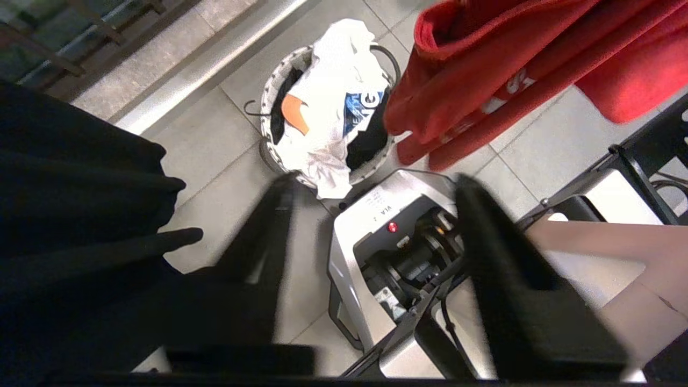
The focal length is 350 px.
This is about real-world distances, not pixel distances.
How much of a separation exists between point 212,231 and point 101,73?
0.555 meters

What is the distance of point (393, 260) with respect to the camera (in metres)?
1.030

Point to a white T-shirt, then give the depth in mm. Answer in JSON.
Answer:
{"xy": [333, 101], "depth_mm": 899}

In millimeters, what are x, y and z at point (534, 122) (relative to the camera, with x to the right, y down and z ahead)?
(702, -283, 1270)

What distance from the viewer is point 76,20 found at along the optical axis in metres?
0.797

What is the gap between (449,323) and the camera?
40.6cm

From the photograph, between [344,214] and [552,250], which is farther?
[344,214]

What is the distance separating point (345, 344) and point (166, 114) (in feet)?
3.192

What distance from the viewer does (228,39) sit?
1.050 m

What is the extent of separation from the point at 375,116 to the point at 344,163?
15.3cm

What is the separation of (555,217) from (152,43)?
1025 mm

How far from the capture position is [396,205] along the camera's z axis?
3.280ft

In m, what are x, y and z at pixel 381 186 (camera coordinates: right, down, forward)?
(0.111, -0.038, 0.995)

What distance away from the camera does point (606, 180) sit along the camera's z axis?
1.360 feet

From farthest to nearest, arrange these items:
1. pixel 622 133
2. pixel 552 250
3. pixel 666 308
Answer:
pixel 622 133
pixel 552 250
pixel 666 308

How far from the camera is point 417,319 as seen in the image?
0.403 meters

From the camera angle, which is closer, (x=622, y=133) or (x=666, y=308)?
(x=666, y=308)

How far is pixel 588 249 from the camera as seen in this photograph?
296mm

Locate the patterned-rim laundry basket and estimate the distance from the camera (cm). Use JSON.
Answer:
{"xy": [271, 96], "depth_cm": 91.0}
